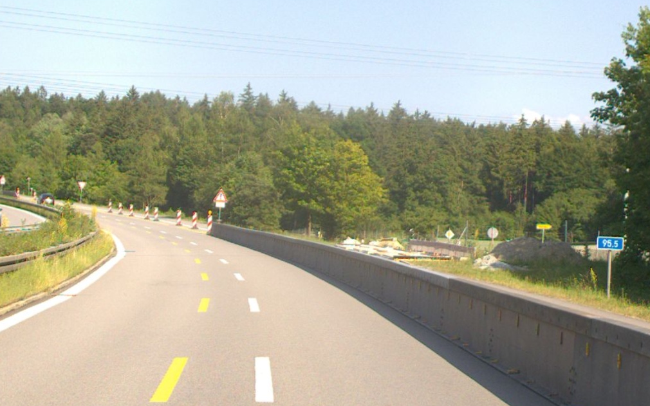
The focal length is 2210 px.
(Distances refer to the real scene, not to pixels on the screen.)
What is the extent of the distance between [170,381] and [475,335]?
322 inches

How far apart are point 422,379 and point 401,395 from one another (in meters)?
1.66

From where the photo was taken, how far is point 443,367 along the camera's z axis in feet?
73.3

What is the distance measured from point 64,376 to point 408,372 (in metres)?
3.38

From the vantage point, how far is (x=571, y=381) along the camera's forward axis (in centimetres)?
1902

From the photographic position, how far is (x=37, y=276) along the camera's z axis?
42.4m

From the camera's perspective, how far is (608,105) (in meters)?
69.5

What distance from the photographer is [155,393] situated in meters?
19.1

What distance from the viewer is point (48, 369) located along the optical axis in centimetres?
2190

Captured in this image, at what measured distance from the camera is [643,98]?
69.4m

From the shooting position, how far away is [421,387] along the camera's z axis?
65.0ft

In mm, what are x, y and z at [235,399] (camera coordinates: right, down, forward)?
(-754, 1639, 18506)

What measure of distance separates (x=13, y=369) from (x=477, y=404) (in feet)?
18.7

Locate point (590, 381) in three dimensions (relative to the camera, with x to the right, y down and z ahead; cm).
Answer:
(217, 145, 1802)

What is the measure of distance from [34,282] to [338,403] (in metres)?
20.7

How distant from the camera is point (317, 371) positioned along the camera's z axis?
21.8m

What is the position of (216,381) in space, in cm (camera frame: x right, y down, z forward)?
(-100, 163, 2022)
